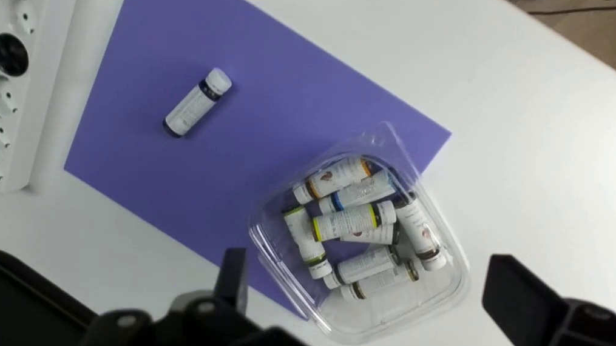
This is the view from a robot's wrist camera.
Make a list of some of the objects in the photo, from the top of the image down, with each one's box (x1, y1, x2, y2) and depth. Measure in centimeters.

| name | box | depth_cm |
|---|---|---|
| small white vial | [163, 68, 232, 138] | 41.6 |
| white round object | [205, 68, 232, 95] | 41.0 |
| clear plastic container | [249, 123, 469, 344] | 48.1 |
| small white vial | [293, 157, 371, 204] | 41.5 |
| small white vial | [319, 171, 395, 214] | 41.4 |
| small white vial | [394, 191, 448, 271] | 41.6 |
| small white vial | [313, 201, 396, 242] | 41.6 |
| small white vial | [283, 206, 333, 279] | 43.9 |
| small white vial | [339, 222, 401, 245] | 42.7 |
| small white vial | [333, 245, 400, 285] | 44.1 |
| white round object | [421, 250, 448, 271] | 42.6 |
| white round object | [308, 259, 333, 279] | 45.1 |
| small white vial | [340, 260, 419, 301] | 44.5 |

